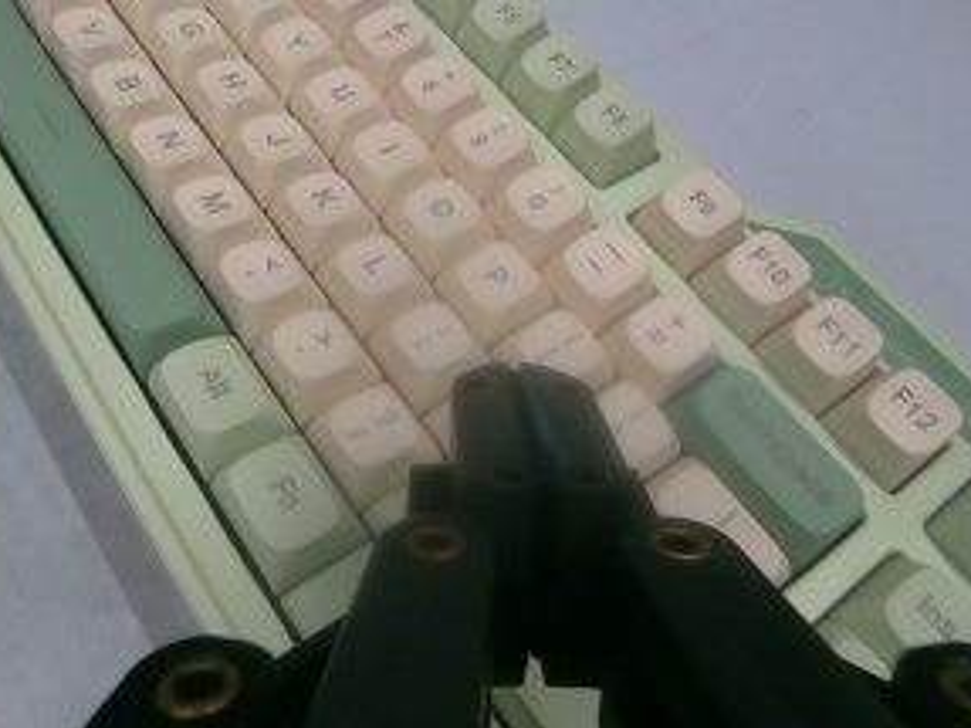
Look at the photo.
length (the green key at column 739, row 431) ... 3.4 cm.
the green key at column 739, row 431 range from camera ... 13.1 cm.
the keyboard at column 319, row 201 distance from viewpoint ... 14.6 cm.
